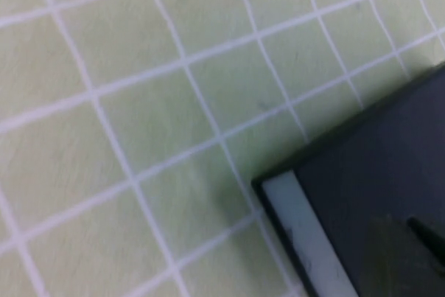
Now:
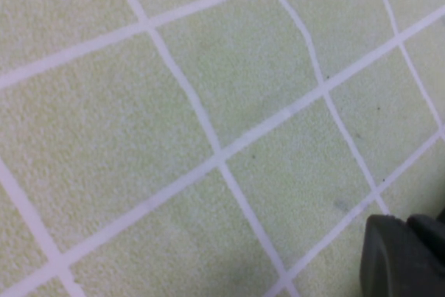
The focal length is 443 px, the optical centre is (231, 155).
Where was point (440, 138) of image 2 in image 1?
[345, 80]
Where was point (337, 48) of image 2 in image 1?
[269, 13]
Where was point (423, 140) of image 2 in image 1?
[330, 79]
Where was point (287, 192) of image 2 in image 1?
[226, 90]
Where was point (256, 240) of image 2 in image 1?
[203, 113]
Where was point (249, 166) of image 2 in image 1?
[202, 70]
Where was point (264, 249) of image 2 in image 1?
[208, 119]
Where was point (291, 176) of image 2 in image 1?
[229, 81]
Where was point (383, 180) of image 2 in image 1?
[295, 97]
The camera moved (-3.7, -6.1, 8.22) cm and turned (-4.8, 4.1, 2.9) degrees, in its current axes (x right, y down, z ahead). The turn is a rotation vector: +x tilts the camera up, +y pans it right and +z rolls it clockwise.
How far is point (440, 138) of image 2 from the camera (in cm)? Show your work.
Match in image 1: (345, 80)
Lens distortion: small
With the camera's turn undone = (345, 80) rotated by (4.8, -4.1, -2.9) degrees = (309, 38)
Parallax in x = 309 - 440 = -131 px
Pixels from centre = 309 - 231 = 78 px
Depth = (focal length × move right - pixels from centre × move ahead) / parallax = (443 × (-3.7) - 78 × 8.22) / (-131) = (-1639.1 - 641.16) / (-131) = -2280.26 / (-131) = 17.4 cm
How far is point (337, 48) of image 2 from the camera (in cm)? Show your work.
Match in image 1: (269, 13)
Lens distortion: small
With the camera's turn undone = (269, 13) rotated by (4.8, -4.1, -2.9) degrees = (230, -30)
Parallax in x = 230 - 337 = -107 px
Pixels from centre = 230 - 231 = -1 px
Depth = (focal length × move right - pixels from centre × move ahead) / parallax = (443 × (-3.7) - (-1) × 8.22) / (-107) = (-1639.1 - (-8.22)) / (-107) = -1630.88 / (-107) = 15.2 cm
